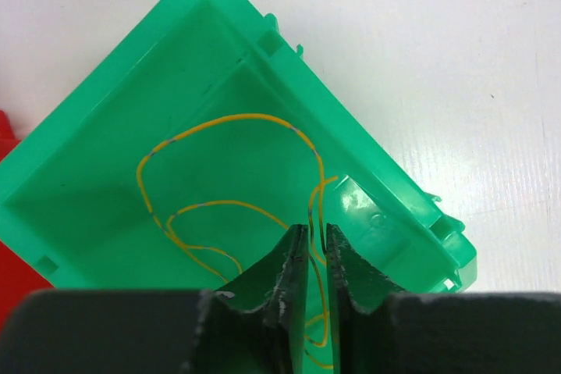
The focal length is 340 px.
Q1. Which side edge, right or left, would the red double bin at 13,280 leave the frame through if it took the shortest horizontal path out?
A1. left

Q2. Suppose the lens faces south horizontally: is the red double bin at 13,280 more to the east or west of the image centre?
A2. east

